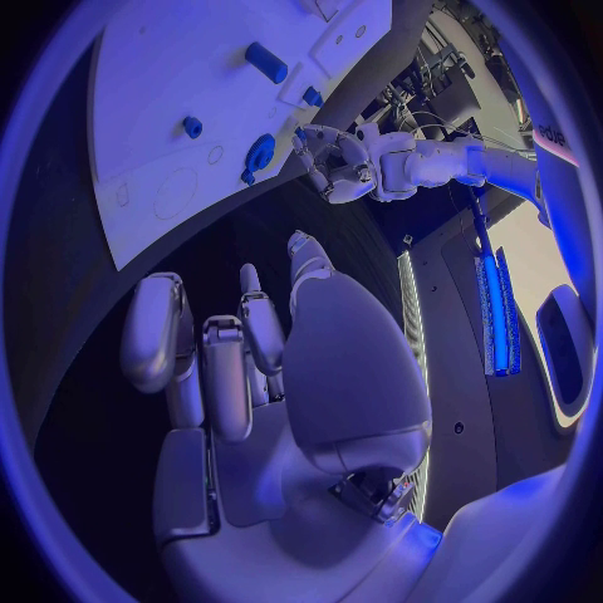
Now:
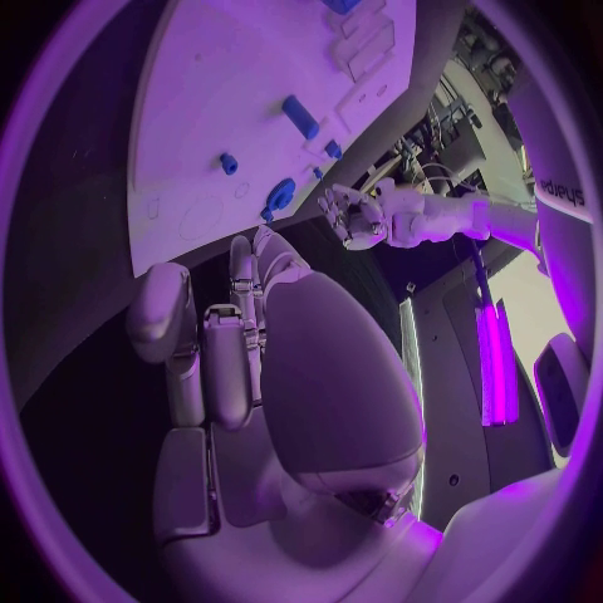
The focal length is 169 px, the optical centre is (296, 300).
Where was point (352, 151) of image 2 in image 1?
[334, 99]
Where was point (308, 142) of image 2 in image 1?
[282, 91]
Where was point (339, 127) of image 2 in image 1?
[317, 72]
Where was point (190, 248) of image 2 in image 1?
[169, 227]
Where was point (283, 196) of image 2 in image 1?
[262, 154]
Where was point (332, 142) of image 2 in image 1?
[310, 89]
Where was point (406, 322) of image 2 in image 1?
[405, 275]
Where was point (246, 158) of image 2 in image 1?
[213, 118]
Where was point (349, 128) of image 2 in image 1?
[328, 73]
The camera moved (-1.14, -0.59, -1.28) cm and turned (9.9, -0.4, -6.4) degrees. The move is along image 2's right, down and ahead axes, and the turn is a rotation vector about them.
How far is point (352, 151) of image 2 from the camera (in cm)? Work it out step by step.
Same point in image 1: (334, 99)
Lens distortion: too large to triangulate
Depth ≈ 35.6 cm
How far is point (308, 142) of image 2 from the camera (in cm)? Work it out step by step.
Same point in image 1: (282, 91)
Lens distortion: too large to triangulate
Depth ≈ 21.0 cm
